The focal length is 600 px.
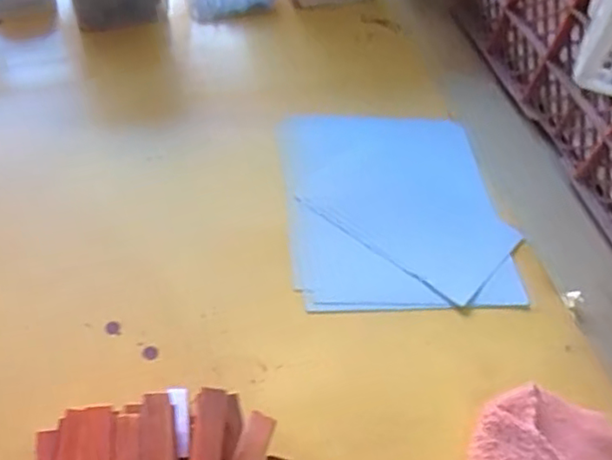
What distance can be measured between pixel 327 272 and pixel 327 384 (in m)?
0.131

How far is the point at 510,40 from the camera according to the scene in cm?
89.1

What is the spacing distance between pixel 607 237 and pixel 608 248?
0.017 metres

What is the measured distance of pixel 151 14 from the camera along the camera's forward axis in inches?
35.62

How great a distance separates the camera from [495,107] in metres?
0.885

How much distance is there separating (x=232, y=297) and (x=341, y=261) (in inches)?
5.31

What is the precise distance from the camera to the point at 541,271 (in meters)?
0.723

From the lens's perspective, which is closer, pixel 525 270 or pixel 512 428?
pixel 512 428

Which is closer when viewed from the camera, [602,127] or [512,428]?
[512,428]

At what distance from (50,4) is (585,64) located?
709 millimetres

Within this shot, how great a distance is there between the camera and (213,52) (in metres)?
0.883

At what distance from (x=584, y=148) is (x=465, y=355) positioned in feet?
1.023

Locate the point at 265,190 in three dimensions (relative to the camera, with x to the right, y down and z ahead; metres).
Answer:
(-0.053, -0.046, 0.709)

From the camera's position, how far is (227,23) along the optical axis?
3.049ft

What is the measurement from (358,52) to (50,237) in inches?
21.11

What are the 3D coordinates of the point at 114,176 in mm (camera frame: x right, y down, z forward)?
(-244, -68, 723)

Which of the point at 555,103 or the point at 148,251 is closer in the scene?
the point at 148,251

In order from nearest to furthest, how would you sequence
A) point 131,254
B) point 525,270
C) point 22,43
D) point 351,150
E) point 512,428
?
point 512,428 → point 131,254 → point 525,270 → point 351,150 → point 22,43

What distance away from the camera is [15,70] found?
0.824m

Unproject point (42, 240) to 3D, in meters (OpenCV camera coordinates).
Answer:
(-0.312, 0.013, 0.659)

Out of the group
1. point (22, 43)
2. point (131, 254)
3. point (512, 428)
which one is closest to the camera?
point (512, 428)

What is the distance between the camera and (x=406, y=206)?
0.757 meters

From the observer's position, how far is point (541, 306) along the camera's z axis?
0.699 meters
